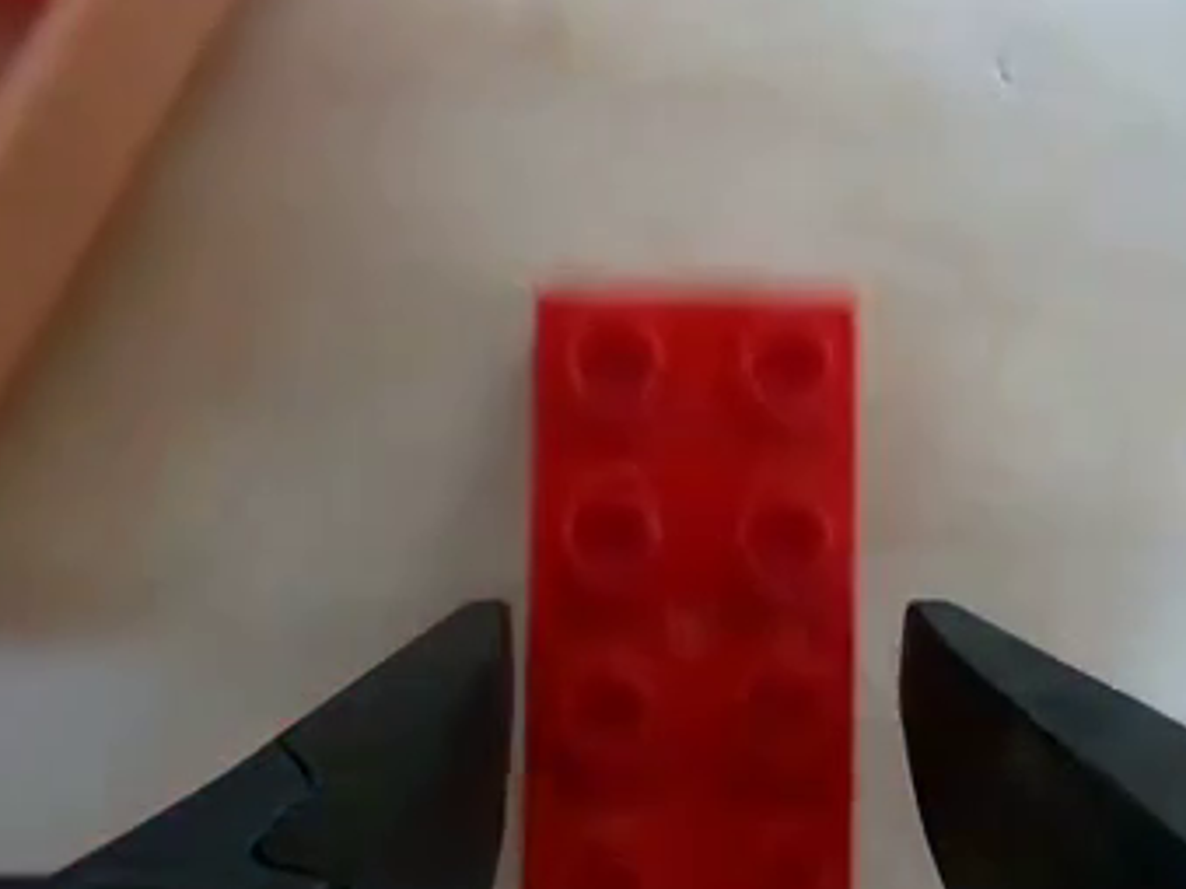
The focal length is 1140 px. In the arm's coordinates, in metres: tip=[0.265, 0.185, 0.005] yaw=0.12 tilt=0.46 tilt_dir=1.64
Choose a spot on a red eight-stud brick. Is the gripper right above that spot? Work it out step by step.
Red eight-stud brick: at (694, 628)
Going straight down, the gripper lands at: (718, 657)
Offset right in the image ≈ -0.002 m
Offset up in the image ≈ 0.002 m
Image right, in the arm's axes = (cos(yaw), sin(yaw)) = (cos(0.12), sin(0.12)) = (0.993, 0.120)
Image up, in the arm's axes = (-sin(yaw), cos(yaw)) = (-0.120, 0.993)
Move = offset right × image right + offset up × image up = -0.002 × (0.993, 0.120) + 0.002 × (-0.120, 0.993) = (-0.002, 0.002) m
New position = tip + move = (0.265, 0.185) + (-0.002, 0.002) = (0.263, 0.187) m
Length of the move = √((-0.002)² + 0.002²) = 0.003 m
Lined up (within 0.02 m)? 0.003 < 0.02, so yes
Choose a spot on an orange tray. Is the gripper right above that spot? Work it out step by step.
Orange tray: at (15, 278)
Going straight down, the gripper lands at: (718, 657)
Offset right in the image ≈ -0.068 m
Offset up in the image ≈ 0.036 m
Image right, in the arm's axes = (cos(yaw), sin(yaw)) = (cos(0.12), sin(0.12)) = (0.993, 0.120)
Image up, in the arm's axes = (-sin(yaw), cos(yaw)) = (-0.120, 0.993)
Move = offset right × image right + offset up × image up = -0.068 × (0.993, 0.120) + 0.036 × (-0.120, 0.993) = (-0.072, 0.028) m
New position = tip + move = (0.265, 0.185) + (-0.072, 0.028) = (0.193, 0.213) m
Length of the move = √((-0.072)² + 0.028²) = 0.077 m
Lined up (within 0.02 m)? 0.077 ≥ 0.02, so no
